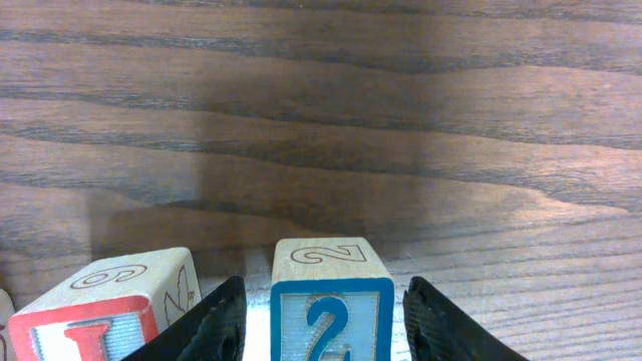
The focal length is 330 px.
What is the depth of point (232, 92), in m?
0.096
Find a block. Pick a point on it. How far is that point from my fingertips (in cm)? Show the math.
Where the fingertips would meet: at (320, 296), depth ≈ 9.5 cm
Block: at (333, 286), depth ≈ 7.6 cm
Ahead = object depth - fingertip depth = 7.6 - 9.5 = -1.9 cm
Right of the fingertips ≈ 0.3 cm
Down from the fingertips ≈ -0.9 cm
Distance = √(ahead² + right² + down²) = √((-1.9)² + 0.3² + (-0.9)²) = 2.1 cm
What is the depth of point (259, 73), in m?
0.096
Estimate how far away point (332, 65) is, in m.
0.098
